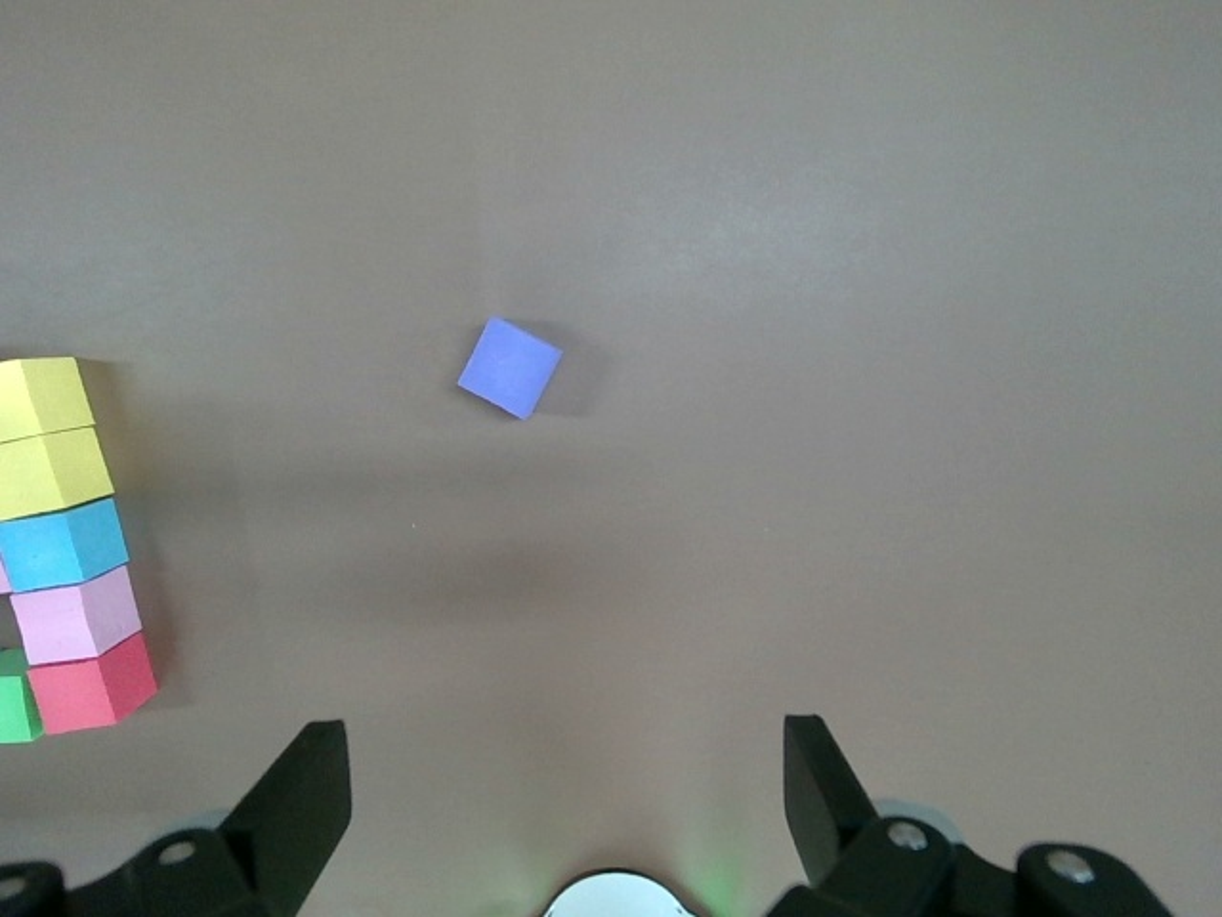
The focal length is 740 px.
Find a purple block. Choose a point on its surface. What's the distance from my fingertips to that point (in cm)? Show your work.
Where the fingertips would meet: pixel (567, 730), depth ≈ 16.4 cm
Purple block: pixel (69, 621), depth ≈ 60.2 cm
Ahead = object depth − fingertip depth = 60.2 − 16.4 = 43.8 cm
Right of the fingertips ≈ -43.8 cm
Down from the fingertips ≈ 7.2 cm
Distance = √(ahead² + right² + down²) = √(43.8² + (-43.8)² + 7.2²) = 62.4 cm
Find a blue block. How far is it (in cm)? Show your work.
Pixel: (73, 545)
Edge pixels: (55, 514), (70, 583)
Apparent size = √((70 − 55)² + (583 − 514)²) = 71 px
True size ≈ 5.8 cm
Depth = focal length × true size / apparent size = 740 × 5.8 / 71 = 60.5 cm
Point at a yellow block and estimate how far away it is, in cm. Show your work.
Pixel: (52, 472)
Edge pixels: (44, 437), (57, 510)
Apparent size = √((57 − 44)² + (510 − 437)²) = 74 px
True size ≈ 5.9 cm
Depth = focal length × true size / apparent size = 740 × 5.9 / 74 = 59.0 cm
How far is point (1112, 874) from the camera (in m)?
0.09
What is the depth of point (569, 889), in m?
0.70
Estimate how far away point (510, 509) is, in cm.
64.9
